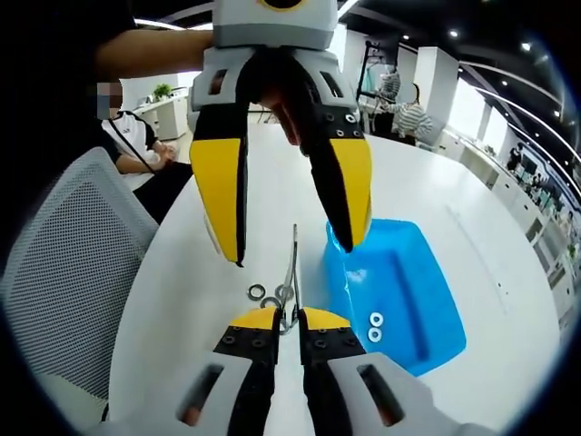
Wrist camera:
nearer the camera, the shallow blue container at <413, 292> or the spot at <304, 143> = spot at <304, 143>
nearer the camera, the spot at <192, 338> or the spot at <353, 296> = spot at <192, 338>
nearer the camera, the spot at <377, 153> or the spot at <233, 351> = spot at <233, 351>
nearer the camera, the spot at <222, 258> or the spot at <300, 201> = spot at <222, 258>
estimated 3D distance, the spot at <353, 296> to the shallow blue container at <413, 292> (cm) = 7.9
